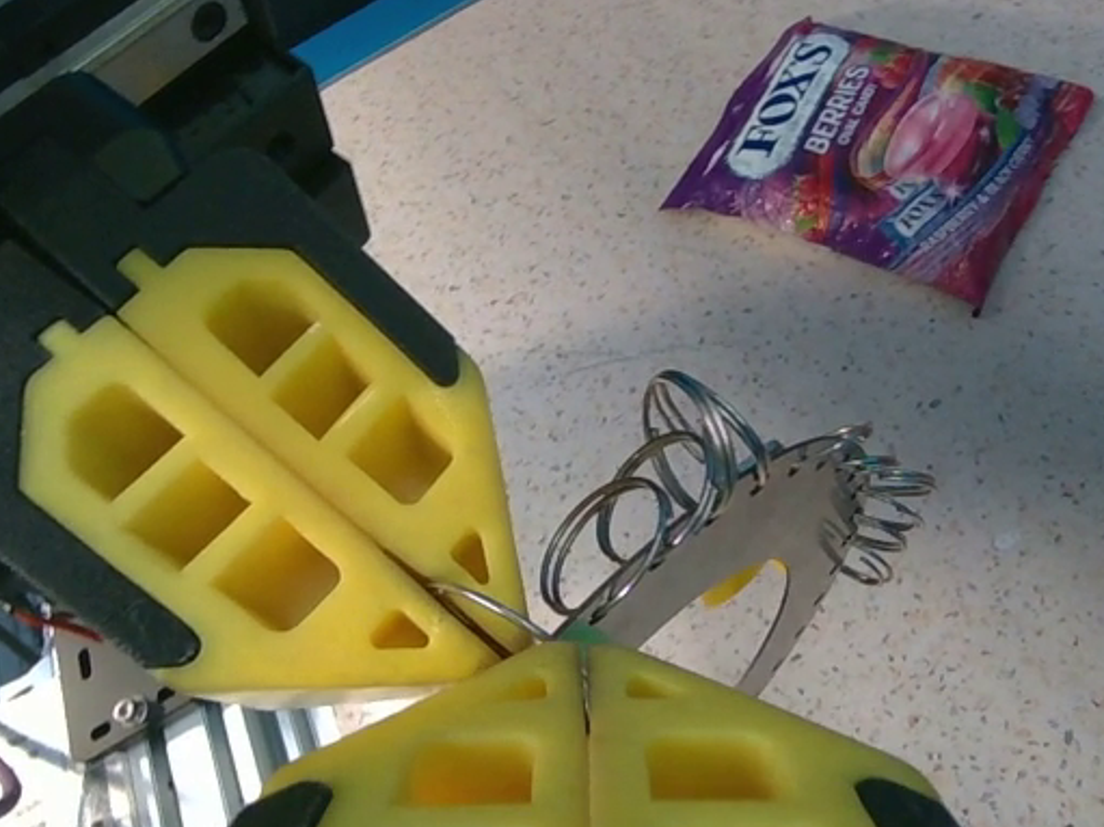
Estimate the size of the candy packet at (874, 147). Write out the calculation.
Physical size ~ 15.9 cm
Edge pixels: (731, 101), (1035, 199)
Size in the image = sqrt((1035 - 731)**2 + (199 - 101)**2) = 319 px
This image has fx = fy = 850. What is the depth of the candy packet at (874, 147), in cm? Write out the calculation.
Depth = focal length * physical size / size in the image = 850 * 15.9 / 319 = 42.4 cm
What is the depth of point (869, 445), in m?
0.365
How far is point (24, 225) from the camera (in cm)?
9.4
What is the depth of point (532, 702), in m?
0.077
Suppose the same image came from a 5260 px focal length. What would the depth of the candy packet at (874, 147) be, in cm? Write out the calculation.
Depth = focal length * physical size / size in the image = 5260 * 15.9 / 319 = 262.2 cm
